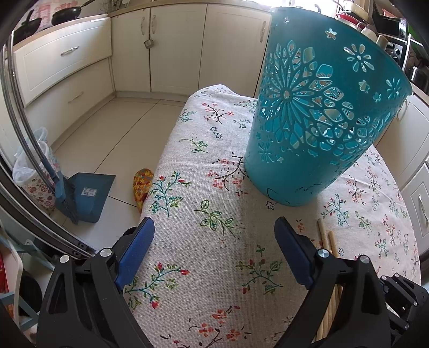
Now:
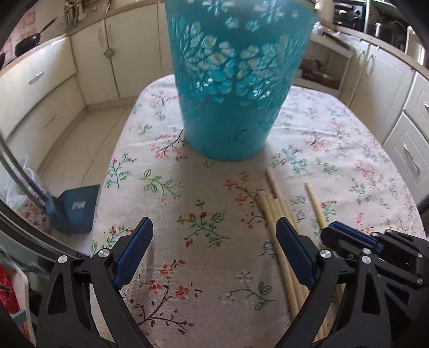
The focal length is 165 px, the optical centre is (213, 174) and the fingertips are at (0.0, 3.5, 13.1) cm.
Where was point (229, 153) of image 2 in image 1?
[293, 199]
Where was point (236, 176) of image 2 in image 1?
[294, 223]
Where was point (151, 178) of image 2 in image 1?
[209, 213]
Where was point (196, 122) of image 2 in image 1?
[273, 163]
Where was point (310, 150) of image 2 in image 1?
[352, 201]
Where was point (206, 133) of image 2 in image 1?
[281, 177]
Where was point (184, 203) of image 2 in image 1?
[245, 248]
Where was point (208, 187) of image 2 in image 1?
[269, 233]
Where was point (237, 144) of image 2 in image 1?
[304, 194]
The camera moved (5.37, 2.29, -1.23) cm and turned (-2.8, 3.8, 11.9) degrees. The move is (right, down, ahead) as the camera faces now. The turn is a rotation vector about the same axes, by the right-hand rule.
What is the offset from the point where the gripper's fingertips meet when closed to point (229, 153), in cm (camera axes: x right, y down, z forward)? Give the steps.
Match in image 1: (293, 199)
Lens distortion: too large to triangulate
Estimated depth ~ 16.2 cm
Right of the camera = (x - centre x) * depth / focal length = (229 - 213) * 16.2 / 165 = 1.6 cm
Down from the camera = (y - centre y) * depth / focal length = (153 - 174) * 16.2 / 165 = -2.1 cm
From the fingertips = (right, down, depth) - fingertips = (1.6, -2.1, 16.2) - (0.0, 3.5, 13.1) = (1.6, -5.6, 3.1) cm
Between the fingers? no
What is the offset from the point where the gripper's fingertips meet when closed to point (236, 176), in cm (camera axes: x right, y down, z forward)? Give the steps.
Match in image 1: (294, 223)
Lens distortion: too large to triangulate
Estimated depth ~ 16.2 cm
Right of the camera = (x - centre x) * depth / focal length = (236 - 213) * 16.2 / 165 = 2.3 cm
Down from the camera = (y - centre y) * depth / focal length = (176 - 174) * 16.2 / 165 = 0.2 cm
From the fingertips = (right, down, depth) - fingertips = (2.3, 0.2, 16.2) - (0.0, 3.5, 13.1) = (2.3, -3.3, 3.1) cm
Between the fingers? no
